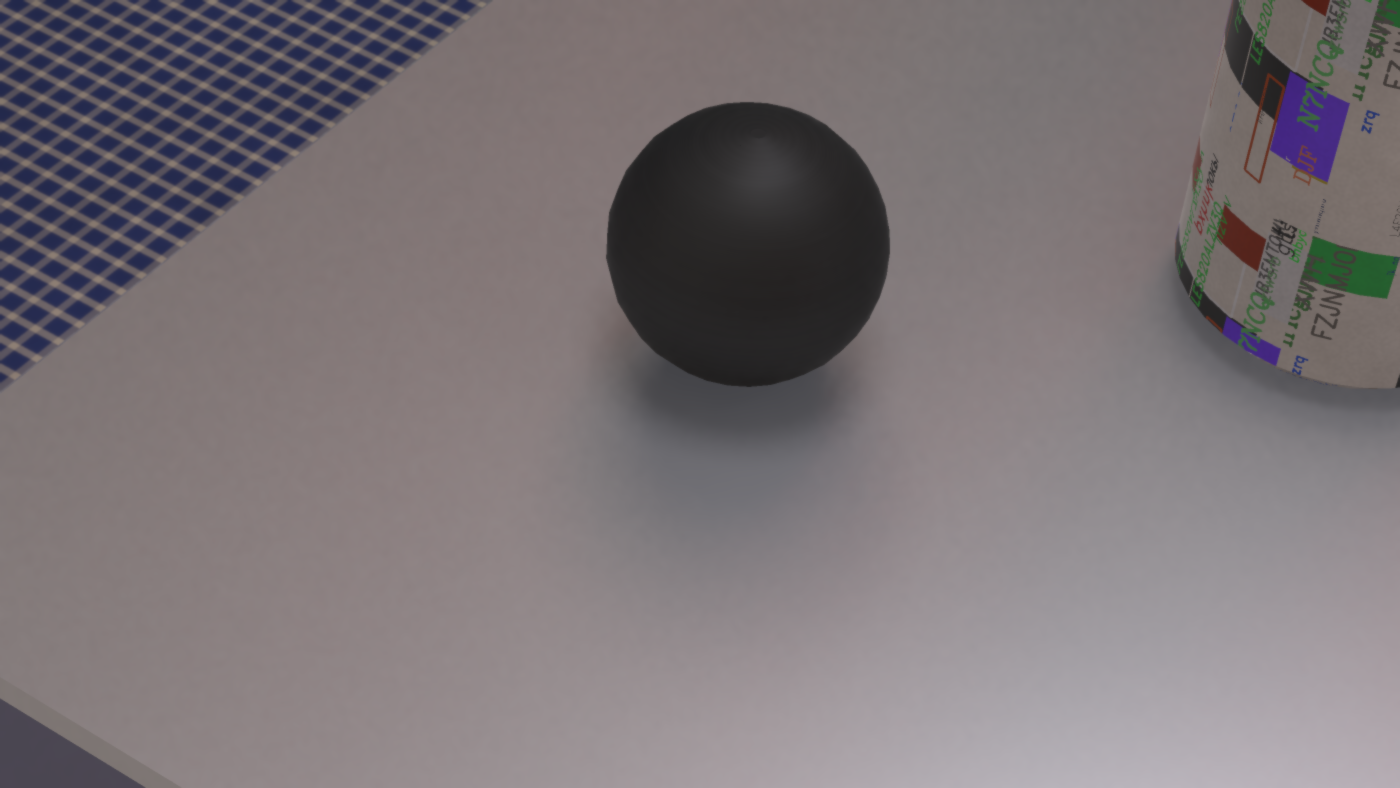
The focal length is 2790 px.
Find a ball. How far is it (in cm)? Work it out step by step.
Pixel: (748, 244)
Edge pixels: (748, 102), (748, 386)
Apparent size = 386 - 102 = 284 px
Physical size ≈ 4.7 cm
Distance from the camera = focal length · physical size / apparent size = 2790 · 4.7 / 284 = 46.2 cm
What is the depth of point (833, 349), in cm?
46.3
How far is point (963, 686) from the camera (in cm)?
43.4
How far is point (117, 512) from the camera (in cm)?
45.0
